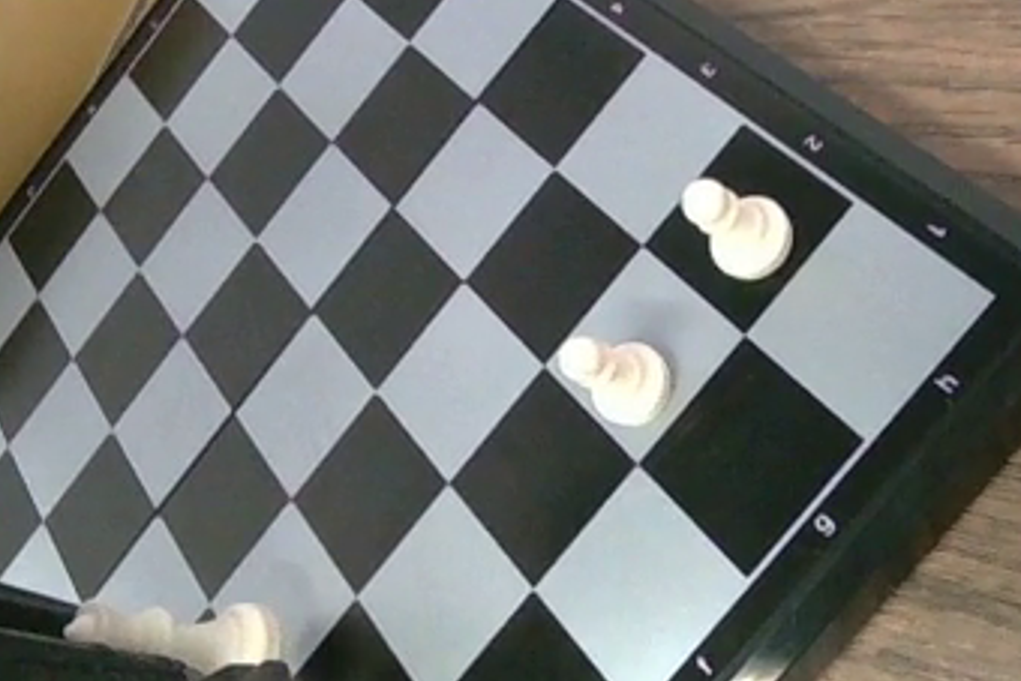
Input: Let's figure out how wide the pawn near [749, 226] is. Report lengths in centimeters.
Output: 1.5 cm
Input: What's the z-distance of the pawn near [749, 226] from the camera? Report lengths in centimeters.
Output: 21.3 cm
